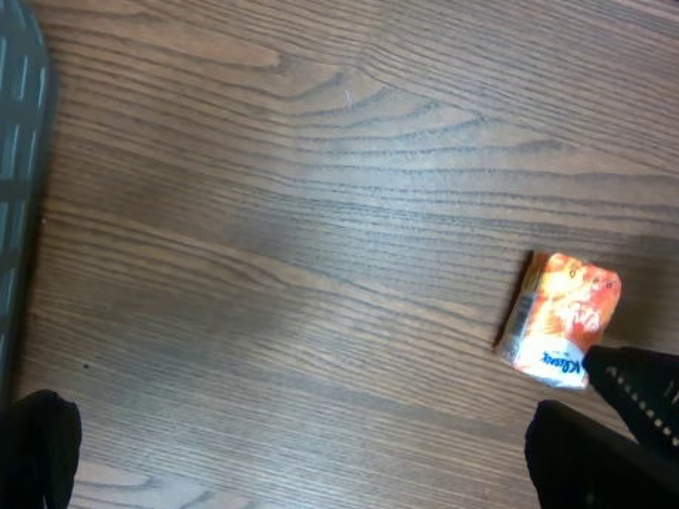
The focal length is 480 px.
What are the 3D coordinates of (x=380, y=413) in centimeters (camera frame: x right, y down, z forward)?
(2.7, 10.6, 32.5)

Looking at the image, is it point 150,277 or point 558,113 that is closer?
point 150,277

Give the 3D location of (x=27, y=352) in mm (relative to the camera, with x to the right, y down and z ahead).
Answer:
(-198, 63, 288)

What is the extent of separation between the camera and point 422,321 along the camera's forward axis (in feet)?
1.053

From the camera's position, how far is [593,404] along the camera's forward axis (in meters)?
0.345

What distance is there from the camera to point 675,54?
0.323 metres

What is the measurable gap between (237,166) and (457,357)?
0.190 meters

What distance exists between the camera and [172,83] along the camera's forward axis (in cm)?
28.1

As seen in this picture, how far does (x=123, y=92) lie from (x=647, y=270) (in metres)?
0.358

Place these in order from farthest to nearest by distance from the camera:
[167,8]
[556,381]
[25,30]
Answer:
[556,381] → [167,8] → [25,30]

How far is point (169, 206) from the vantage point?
0.289m

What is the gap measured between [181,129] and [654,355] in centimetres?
29.8

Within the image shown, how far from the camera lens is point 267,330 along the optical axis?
1.009 ft

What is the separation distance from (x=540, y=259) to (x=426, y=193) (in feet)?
0.275

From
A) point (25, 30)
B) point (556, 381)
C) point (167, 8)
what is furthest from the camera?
point (556, 381)

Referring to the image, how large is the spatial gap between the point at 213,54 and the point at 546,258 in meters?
0.240

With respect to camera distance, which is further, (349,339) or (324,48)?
(349,339)

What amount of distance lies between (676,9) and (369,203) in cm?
23.0

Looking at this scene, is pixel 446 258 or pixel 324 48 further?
pixel 446 258

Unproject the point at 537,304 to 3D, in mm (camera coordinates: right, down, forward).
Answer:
(120, 30, 304)

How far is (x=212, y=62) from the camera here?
0.929ft

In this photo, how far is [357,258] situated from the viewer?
310mm

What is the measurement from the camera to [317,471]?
324mm
